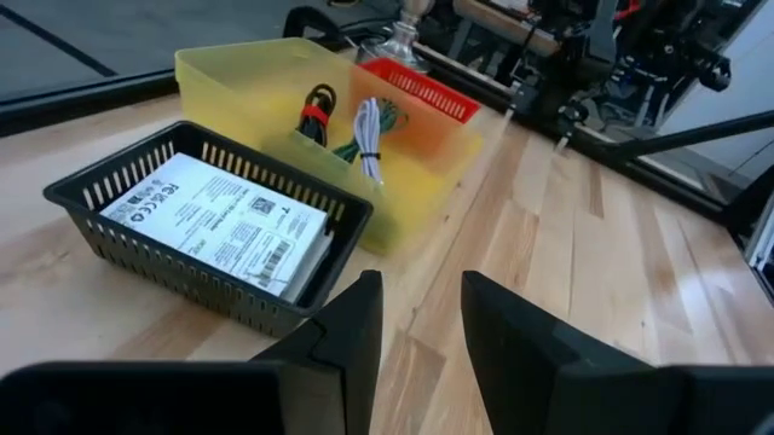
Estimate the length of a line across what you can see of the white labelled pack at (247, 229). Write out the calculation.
Physical span ≈ 12.2 cm
Opposite edges: (143, 181), (317, 262)
Span in the image = sqrt((317 - 143)^2 + (262 - 181)^2) = 192 px
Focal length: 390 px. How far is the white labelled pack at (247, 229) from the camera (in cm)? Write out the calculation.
Distance = focal length * physical span / span in the image = 390 * 12.2 / 192 = 24.8 cm
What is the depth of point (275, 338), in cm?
23.8
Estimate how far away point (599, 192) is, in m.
0.593
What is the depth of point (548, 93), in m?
0.679
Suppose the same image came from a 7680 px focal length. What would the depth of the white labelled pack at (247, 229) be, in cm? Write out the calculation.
Distance = focal length * physical span / span in the image = 7680 * 12.2 / 192 = 488.0 cm
